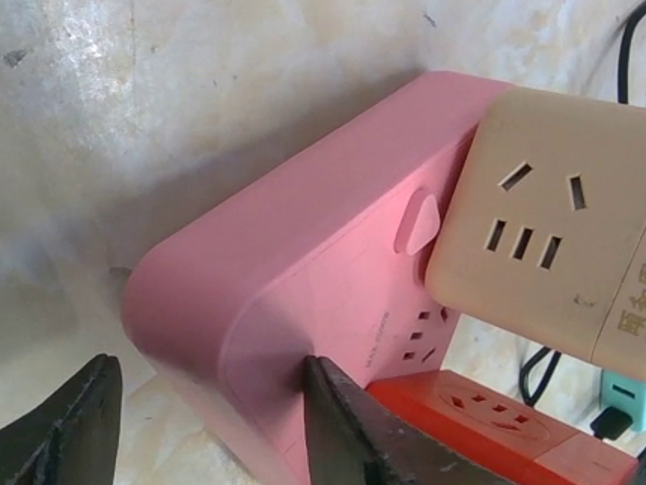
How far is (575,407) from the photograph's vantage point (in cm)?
38.4

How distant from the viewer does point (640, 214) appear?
150 millimetres

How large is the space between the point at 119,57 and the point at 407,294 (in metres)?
0.093

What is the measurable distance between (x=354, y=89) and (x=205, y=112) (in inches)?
2.06

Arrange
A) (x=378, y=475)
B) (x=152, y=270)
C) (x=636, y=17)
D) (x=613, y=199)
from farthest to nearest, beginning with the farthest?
(x=636, y=17), (x=613, y=199), (x=152, y=270), (x=378, y=475)

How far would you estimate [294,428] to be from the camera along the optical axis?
0.151 metres

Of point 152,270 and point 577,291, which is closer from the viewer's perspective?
point 152,270

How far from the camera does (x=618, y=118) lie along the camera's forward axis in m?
0.156

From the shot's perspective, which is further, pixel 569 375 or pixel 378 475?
pixel 569 375

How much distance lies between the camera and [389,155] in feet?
0.540

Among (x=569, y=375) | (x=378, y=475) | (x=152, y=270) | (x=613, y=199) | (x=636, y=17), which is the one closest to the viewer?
(x=378, y=475)

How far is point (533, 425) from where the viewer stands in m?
0.184

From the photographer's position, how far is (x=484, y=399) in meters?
0.195

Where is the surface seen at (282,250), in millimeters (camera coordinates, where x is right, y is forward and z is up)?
(-9, 134, -2)

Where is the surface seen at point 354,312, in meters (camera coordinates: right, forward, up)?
(0.007, 0.157, -0.017)

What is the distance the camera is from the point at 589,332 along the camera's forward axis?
0.154m

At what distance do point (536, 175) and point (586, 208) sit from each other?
13mm

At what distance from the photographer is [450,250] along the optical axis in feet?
0.558

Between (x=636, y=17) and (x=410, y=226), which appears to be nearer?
(x=410, y=226)

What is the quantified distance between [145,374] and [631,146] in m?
0.129

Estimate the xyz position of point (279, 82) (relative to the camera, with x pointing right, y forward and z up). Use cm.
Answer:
(-1.2, 17.7, 4.3)

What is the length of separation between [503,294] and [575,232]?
0.068 feet
